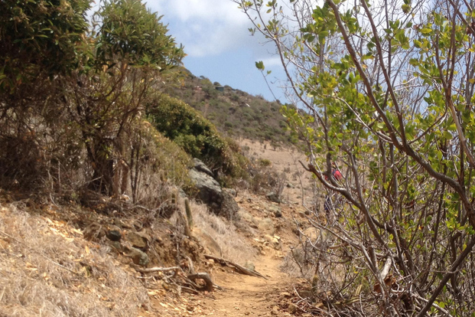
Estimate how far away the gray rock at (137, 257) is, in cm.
610.2
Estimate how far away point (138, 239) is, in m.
6.371
